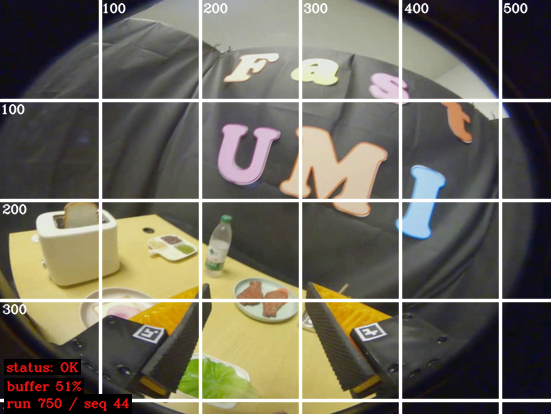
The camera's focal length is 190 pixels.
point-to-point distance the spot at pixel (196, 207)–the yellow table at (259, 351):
73.3 centimeters
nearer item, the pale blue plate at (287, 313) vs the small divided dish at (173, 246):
the pale blue plate
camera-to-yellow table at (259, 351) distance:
29.4 centimeters
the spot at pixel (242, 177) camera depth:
74.5 centimeters
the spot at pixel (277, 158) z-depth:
69.1 centimeters
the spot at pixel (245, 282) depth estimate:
55.3 centimeters
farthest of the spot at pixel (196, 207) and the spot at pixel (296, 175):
the spot at pixel (196, 207)
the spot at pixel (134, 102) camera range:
58.8 centimeters
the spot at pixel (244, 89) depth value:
71.7 centimeters
